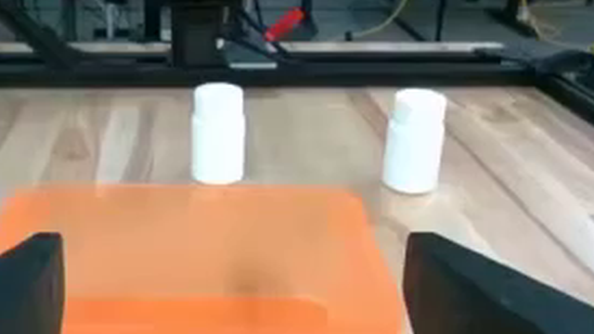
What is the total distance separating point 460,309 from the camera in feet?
0.31

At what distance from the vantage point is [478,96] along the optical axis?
77.0 centimetres

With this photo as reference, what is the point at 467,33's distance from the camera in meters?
3.84

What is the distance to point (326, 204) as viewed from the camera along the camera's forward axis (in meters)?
0.38

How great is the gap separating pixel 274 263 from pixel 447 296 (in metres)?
0.31

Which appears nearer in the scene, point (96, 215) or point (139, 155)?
point (96, 215)

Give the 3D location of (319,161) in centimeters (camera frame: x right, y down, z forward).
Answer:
(1.6, -0.5, 58.8)

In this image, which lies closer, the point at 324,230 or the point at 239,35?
the point at 324,230

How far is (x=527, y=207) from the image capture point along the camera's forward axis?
1.753 feet

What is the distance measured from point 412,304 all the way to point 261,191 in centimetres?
27.0

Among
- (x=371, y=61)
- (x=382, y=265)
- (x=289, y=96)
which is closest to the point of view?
(x=382, y=265)

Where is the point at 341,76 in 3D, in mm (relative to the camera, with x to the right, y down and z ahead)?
(45, -97, 777)

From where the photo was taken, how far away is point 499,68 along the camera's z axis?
812mm

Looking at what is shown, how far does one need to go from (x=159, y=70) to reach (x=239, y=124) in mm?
243

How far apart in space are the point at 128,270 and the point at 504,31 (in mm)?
3873

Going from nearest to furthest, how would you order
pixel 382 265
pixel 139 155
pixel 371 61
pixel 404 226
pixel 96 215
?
1. pixel 382 265
2. pixel 96 215
3. pixel 404 226
4. pixel 139 155
5. pixel 371 61

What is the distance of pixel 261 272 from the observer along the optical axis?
0.40 meters

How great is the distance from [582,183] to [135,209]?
1.203 ft

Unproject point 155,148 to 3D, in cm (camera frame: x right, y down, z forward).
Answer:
(-12.2, -1.6, 59.3)

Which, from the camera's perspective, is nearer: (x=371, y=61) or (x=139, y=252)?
(x=139, y=252)

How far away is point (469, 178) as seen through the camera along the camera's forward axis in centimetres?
57.6

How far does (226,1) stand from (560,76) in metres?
0.36

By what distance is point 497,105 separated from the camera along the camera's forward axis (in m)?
0.74
